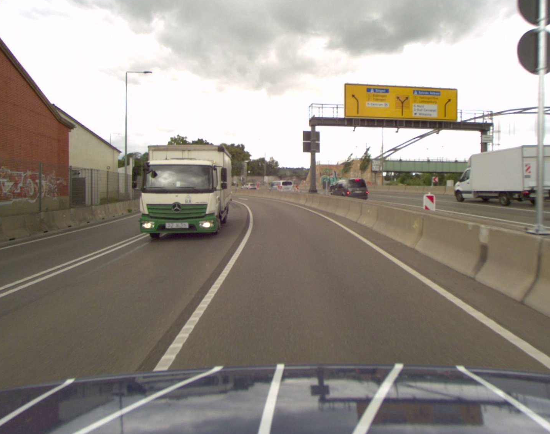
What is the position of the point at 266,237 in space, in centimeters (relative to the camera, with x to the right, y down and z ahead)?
(-26, 62, 1143)

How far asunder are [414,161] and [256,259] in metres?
65.0

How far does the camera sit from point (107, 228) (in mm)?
16424

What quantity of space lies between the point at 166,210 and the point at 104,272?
3218mm

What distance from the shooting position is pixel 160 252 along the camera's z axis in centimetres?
955

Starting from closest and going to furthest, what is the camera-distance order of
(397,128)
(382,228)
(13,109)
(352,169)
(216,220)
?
(382,228) < (216,220) < (13,109) < (397,128) < (352,169)

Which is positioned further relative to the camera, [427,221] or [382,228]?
[382,228]

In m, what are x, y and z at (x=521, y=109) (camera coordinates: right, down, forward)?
(52.52, -22.90, 71.80)

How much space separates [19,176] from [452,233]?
1824cm

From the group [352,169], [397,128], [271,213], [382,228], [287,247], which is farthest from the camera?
[352,169]

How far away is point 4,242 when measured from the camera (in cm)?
1208

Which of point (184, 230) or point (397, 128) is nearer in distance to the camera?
point (184, 230)

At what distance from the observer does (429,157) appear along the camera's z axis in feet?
218

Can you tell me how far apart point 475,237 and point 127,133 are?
1162 inches

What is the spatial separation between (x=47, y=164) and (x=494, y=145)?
30984 millimetres

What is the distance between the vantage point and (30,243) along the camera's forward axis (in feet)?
40.9

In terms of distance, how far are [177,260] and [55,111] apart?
52.9 feet

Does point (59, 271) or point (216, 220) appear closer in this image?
point (59, 271)

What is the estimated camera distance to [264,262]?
781cm

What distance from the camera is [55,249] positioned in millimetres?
10931

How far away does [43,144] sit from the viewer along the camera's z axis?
18.4m

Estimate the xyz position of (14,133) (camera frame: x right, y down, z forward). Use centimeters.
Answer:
(-1173, -379, 1582)

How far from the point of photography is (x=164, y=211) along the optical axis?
10.4 meters
